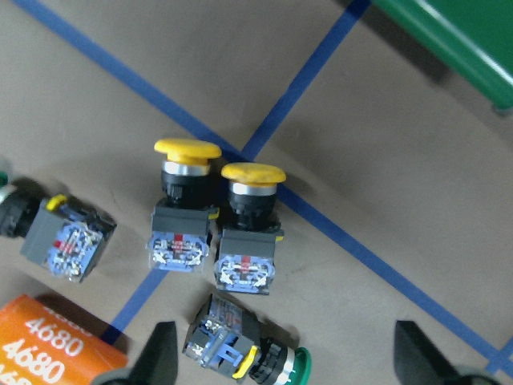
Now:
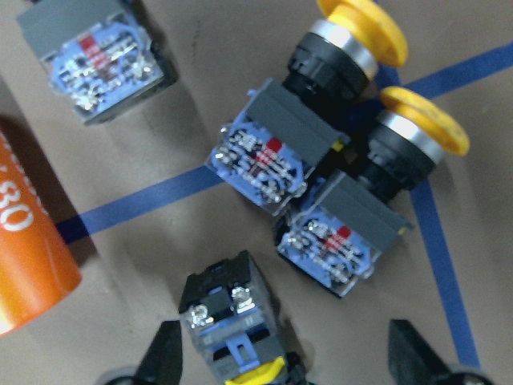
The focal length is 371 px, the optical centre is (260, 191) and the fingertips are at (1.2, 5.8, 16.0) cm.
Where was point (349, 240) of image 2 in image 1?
[251, 262]
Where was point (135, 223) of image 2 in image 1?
[142, 311]
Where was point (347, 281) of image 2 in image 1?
[266, 283]
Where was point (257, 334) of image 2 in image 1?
[231, 340]
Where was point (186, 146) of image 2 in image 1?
[143, 255]
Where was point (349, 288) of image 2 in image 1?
[269, 286]
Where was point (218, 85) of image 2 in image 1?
[140, 213]
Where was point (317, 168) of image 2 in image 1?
[209, 234]
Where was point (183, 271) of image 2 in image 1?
[184, 325]
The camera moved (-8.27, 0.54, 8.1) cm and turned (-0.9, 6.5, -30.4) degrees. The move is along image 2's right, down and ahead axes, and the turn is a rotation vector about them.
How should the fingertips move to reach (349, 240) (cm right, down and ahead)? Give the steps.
In image 1: (251, 262)
Lens distortion: small
Without the rotation = (251, 262) rotated by (0.9, -6.5, 30.4) degrees = (177, 232)
Shift in x = 177 - 349 = -172 px
Pixels from centre = 177 - 260 = -83 px
Depth = (focal length * move right - pixels from centre * move ahead) / shift = (371 * (-8.27) - (-83) * 8.1) / (-172) = (-3068.17 - (-672.3)) / (-172) = -2395.87 / (-172) = 13.9 cm
Right of the camera = (x - centre x) * depth / focal length = (349 - 260) * 13.9 / 371 = 3.3 cm
Down from the camera = (y - centre y) * depth / focal length = (240 - 191) * 13.9 / 371 = 1.8 cm
From the fingertips = (right, down, depth) - fingertips = (3.3, 1.8, 13.9) - (1.2, 5.8, 16.0) = (2.1, -4.0, -2.1) cm
Between the fingers? no
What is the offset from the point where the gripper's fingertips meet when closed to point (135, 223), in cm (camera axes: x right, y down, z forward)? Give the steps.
In image 1: (142, 311)
Lens distortion: small
Without the rotation = (142, 311) rotated by (0.9, -6.5, 30.4) degrees = (50, 220)
Shift in x = 50 - 135 = -85 px
Pixels from centre = 50 - 260 = -210 px
Depth = (focal length * move right - pixels from centre * move ahead) / shift = (371 * (-8.27) - (-210) * 8.1) / (-85) = (-3068.17 - (-1701)) / (-85) = -1367.17 / (-85) = 16.1 cm
Right of the camera = (x - centre x) * depth / focal length = (135 - 260) * 16.1 / 371 = -5.4 cm
Down from the camera = (y - centre y) * depth / focal length = (223 - 191) * 16.1 / 371 = 1.4 cm
From the fingertips = (right, down, depth) - fingertips = (-5.4, 1.4, 16.1) - (1.2, 5.8, 16.0) = (-6.6, -4.4, 0.1) cm
Between the fingers? no
